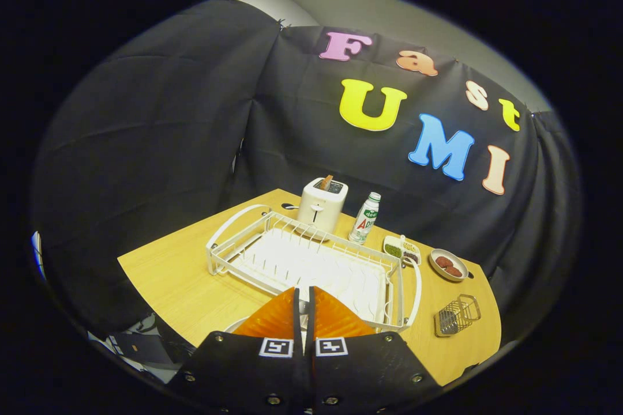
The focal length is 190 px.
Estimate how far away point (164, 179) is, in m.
0.60
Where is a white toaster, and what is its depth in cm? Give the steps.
Position in the image: (322, 204)
Endpoints: (301, 195), (341, 209)
Size in the image = √((341 − 301)² + (209 − 195)²) = 42 px
Real size ≈ 12.0 cm
Depth = focal length × real size / size in the image = 190 × 12.0 / 42 = 54.3 cm
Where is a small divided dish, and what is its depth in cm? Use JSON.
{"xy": [404, 248], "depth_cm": 62.9}
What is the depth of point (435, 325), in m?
0.29
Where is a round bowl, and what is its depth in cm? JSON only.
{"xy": [448, 265], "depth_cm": 56.0}
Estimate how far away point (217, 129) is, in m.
0.72
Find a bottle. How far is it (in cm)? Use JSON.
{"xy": [365, 218], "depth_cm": 55.0}
